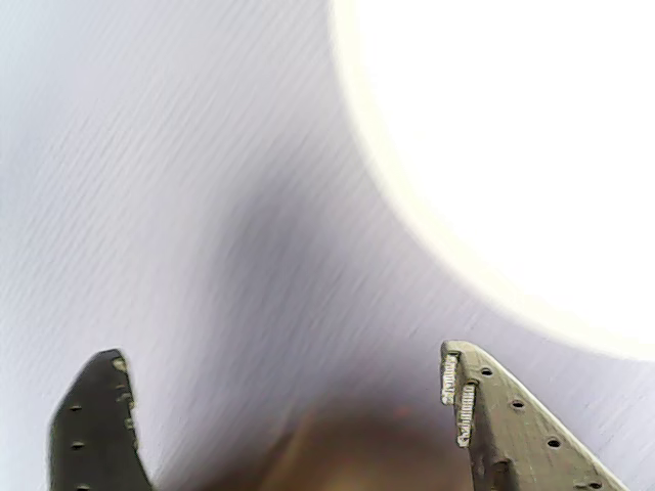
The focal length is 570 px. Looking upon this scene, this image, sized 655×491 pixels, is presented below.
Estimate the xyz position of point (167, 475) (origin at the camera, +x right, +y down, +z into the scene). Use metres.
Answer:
(-0.098, 0.113, 0.234)

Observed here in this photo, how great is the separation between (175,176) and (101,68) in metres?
0.06

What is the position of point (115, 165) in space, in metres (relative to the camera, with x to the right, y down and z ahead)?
(-0.105, -0.032, 0.209)

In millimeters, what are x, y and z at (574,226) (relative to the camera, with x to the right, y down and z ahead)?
(81, -6, 208)

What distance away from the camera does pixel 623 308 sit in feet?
0.69

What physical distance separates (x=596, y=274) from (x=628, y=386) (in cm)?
5.6

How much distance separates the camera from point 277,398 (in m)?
0.22

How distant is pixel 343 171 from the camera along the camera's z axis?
20.5 centimetres

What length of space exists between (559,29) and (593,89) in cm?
2.7

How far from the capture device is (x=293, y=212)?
207 mm

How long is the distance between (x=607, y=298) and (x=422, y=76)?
0.12m

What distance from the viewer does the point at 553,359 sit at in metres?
0.22

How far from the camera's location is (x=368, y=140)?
0.668 feet

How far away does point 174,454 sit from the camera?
0.23m

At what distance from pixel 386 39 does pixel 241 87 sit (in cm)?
5.7

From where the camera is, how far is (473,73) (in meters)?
0.20

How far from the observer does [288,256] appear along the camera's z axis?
21.0 cm

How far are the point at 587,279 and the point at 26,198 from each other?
25.2cm
